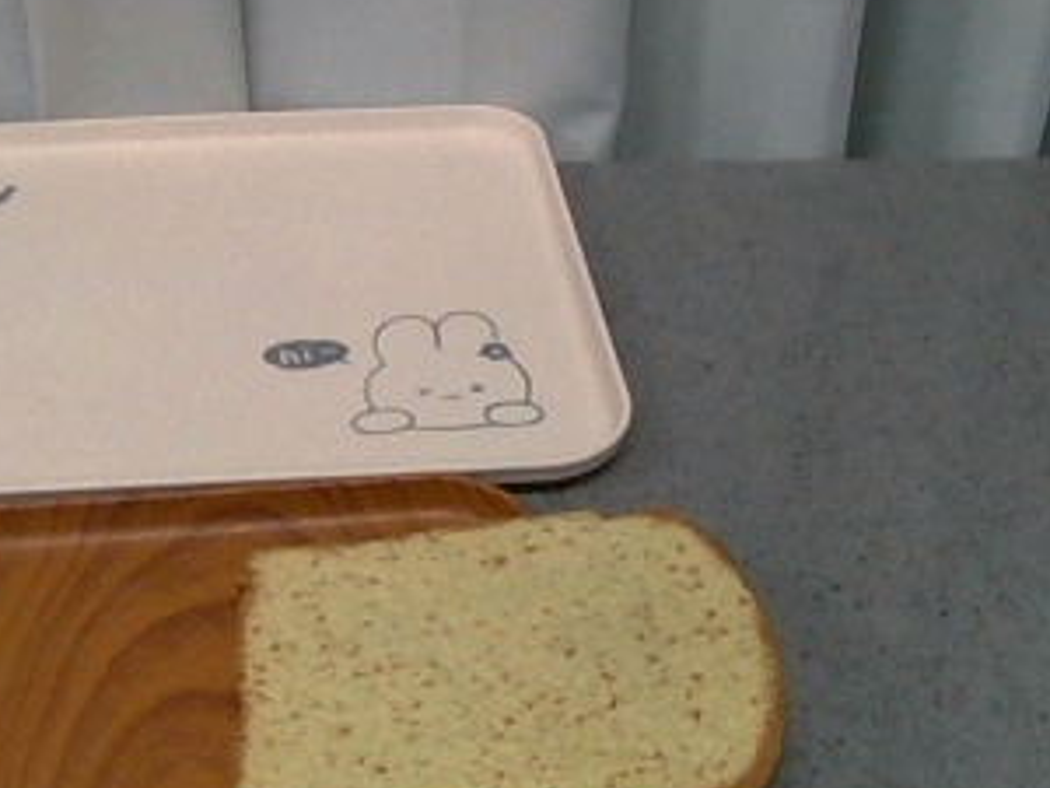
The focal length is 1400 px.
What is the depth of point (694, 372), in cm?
52.7
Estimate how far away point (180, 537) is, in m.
0.450
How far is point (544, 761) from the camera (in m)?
0.341
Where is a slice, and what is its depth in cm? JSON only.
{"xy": [491, 716], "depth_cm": 35.4}
